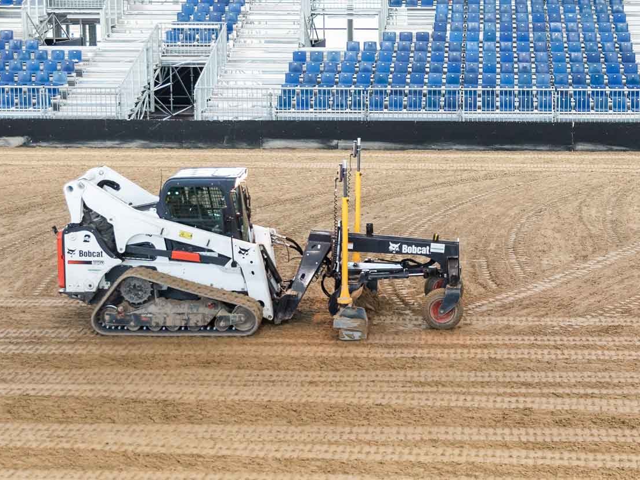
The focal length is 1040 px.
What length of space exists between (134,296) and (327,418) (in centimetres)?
330

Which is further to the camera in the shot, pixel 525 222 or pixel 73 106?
pixel 73 106

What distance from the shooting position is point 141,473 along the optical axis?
328 inches

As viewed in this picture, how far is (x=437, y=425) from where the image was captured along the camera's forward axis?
925 centimetres

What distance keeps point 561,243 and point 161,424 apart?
30.2 feet

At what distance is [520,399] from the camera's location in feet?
32.5

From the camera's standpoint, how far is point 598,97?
2794cm

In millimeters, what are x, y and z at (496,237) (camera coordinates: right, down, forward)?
(2908, -38, 17035)

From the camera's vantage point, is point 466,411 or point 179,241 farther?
point 179,241

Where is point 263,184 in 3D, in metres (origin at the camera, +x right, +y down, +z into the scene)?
(-1.18, -1.16, 21.58)

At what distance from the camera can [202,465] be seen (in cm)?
847

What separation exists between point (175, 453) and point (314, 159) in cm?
1661

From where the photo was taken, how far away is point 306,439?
899cm

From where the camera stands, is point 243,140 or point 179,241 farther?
point 243,140

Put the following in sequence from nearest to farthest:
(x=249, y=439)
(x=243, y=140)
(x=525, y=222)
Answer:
1. (x=249, y=439)
2. (x=525, y=222)
3. (x=243, y=140)

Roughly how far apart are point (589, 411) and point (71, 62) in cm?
2528

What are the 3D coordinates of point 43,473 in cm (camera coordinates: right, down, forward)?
(-222, 188, 836)

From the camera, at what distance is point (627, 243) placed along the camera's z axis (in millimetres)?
16667

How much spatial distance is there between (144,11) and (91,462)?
2889 cm

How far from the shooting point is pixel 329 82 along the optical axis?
30171mm

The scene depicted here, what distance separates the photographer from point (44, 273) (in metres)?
15.0

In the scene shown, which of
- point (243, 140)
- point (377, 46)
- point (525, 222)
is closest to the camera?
point (525, 222)

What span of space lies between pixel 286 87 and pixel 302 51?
385 centimetres
